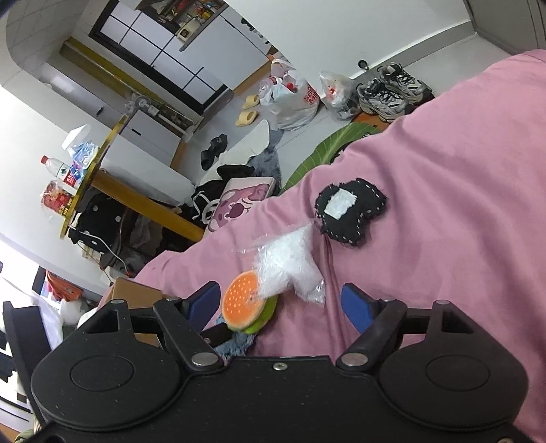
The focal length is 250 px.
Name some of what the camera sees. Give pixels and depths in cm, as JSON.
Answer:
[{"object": "burger plush", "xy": [243, 305], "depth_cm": 20.7}, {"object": "bag", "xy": [290, 269], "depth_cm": 17.7}]

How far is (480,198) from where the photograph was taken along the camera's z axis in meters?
0.12

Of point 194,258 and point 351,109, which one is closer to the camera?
point 194,258

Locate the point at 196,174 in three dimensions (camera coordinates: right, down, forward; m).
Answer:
(-0.654, -0.403, 1.888)

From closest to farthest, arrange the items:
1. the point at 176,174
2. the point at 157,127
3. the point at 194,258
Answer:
the point at 194,258 < the point at 176,174 < the point at 157,127

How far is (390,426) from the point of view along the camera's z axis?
35mm

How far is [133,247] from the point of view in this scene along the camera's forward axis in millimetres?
1208

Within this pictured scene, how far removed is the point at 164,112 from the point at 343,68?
2291 mm

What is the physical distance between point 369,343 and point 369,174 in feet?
0.55

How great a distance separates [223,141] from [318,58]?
3.271 feet

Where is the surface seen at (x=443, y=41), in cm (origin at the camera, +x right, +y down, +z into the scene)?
(71.9, -81.6, 71.8)

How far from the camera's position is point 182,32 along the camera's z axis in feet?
5.19

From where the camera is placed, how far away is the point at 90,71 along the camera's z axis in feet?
6.24

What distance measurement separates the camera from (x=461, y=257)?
0.12 m

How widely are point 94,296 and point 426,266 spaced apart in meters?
2.44

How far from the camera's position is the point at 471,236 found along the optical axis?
12.0cm

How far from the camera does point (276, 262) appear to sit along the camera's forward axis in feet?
0.62
